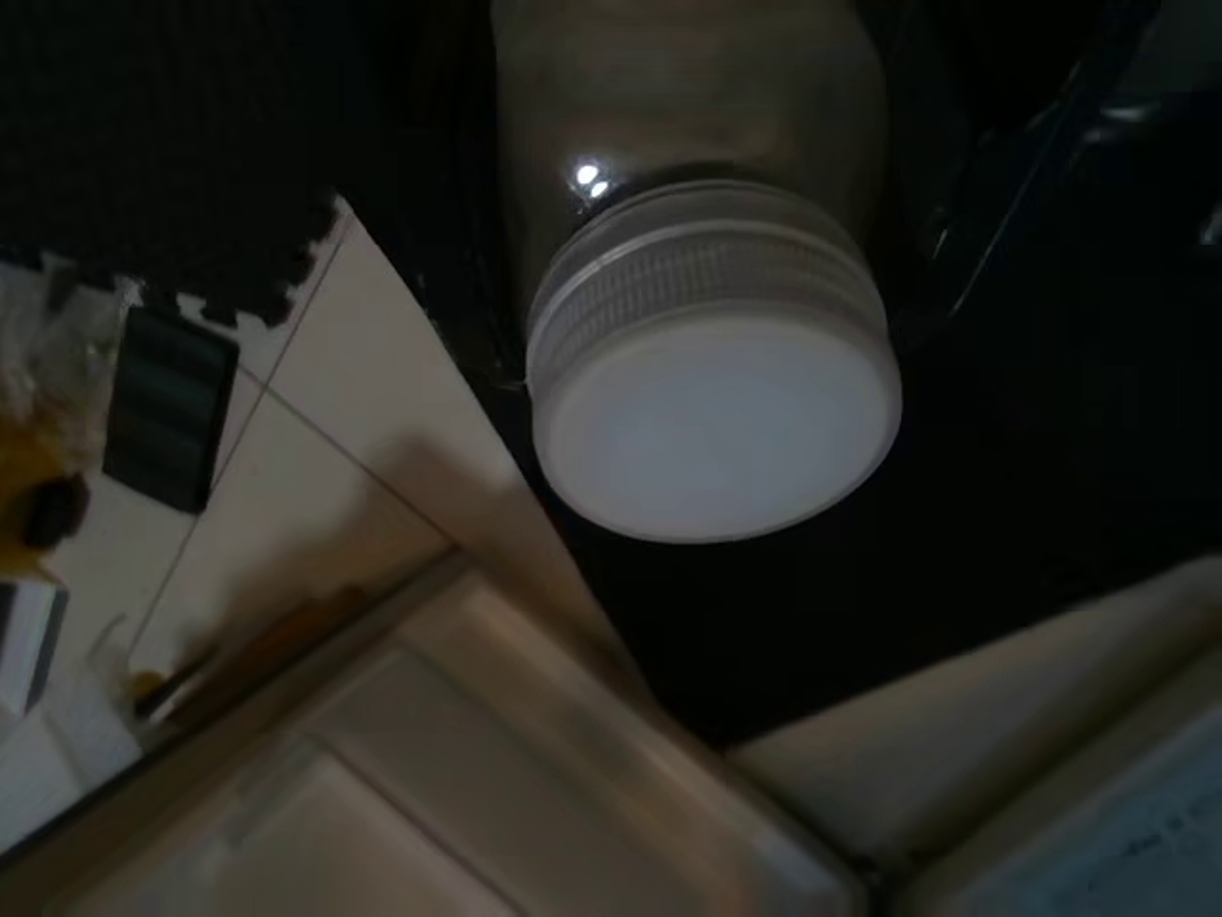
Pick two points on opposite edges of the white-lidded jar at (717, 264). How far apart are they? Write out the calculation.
Real size ≈ 3.2 cm
Opposite edges: (520, 275), (861, 257)
Apparent size = √((861 - 520)² + (275 - 257)²) = 341 px
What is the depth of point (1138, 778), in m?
0.560
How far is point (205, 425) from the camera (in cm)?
79.3
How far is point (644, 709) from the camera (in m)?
0.705
